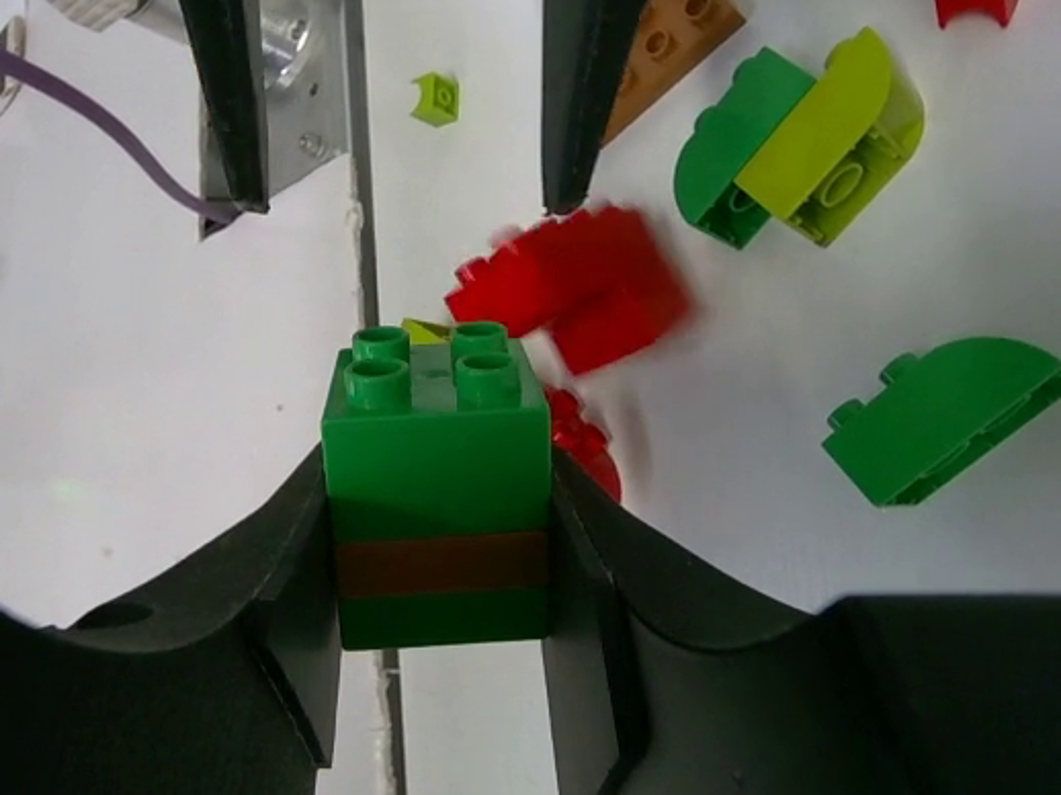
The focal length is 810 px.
Which way would you flick the green curved brick @ (945, 423), right or left from the camera's view, to shrink its gap to the brown brick @ (672, 35)? Format: JSON
Answer:
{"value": "left"}
If this photo is mirrored horizontally, which side of the brown brick @ (672, 35) will the green curved brick @ (945, 423) be on, left or right? Format: JSON
Answer:
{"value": "left"}
If you ran a tape measure from the lens to each object, which of the brown brick @ (672, 35) or the green curved brick @ (945, 423) would give the larger reading? Format: JSON
Answer:
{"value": "the brown brick"}
